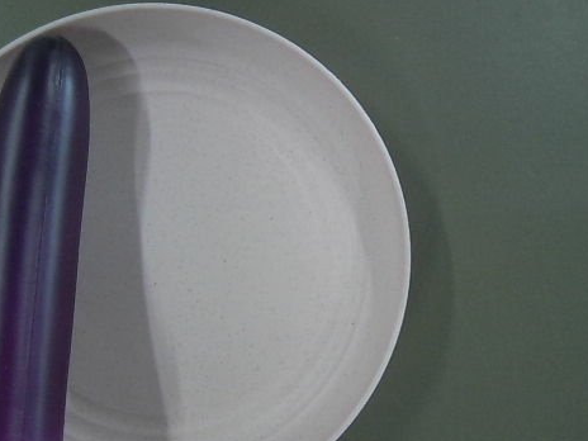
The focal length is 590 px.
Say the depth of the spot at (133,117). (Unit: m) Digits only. 0.299
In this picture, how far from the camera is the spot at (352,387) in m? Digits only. 0.265
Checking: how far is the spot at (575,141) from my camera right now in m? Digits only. 0.303
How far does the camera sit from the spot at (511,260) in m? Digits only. 0.294
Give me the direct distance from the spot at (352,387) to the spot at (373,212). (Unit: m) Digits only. 0.083
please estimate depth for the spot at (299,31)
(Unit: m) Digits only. 0.310
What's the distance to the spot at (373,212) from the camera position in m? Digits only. 0.282
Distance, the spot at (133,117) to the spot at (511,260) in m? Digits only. 0.202
